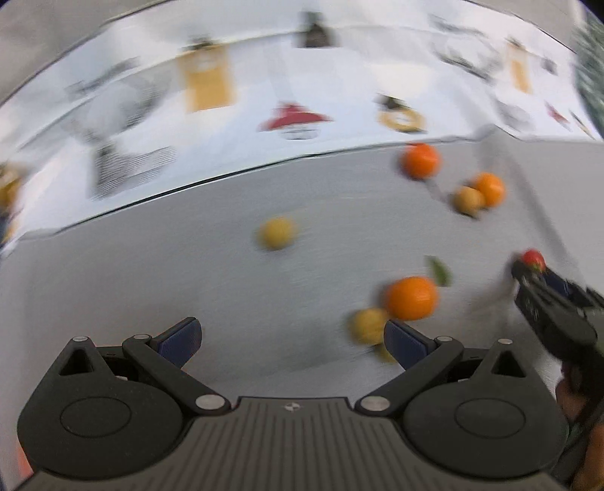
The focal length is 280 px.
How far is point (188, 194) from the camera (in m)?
0.276
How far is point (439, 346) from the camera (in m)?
0.089
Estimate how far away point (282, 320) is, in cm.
21.2
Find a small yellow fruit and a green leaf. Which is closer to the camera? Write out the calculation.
Small yellow fruit: at (368, 323), depth ≈ 19.7 cm
Green leaf: at (441, 273), depth ≈ 22.3 cm
Comparison: 19.7 < 22.3
Closer to the camera: small yellow fruit
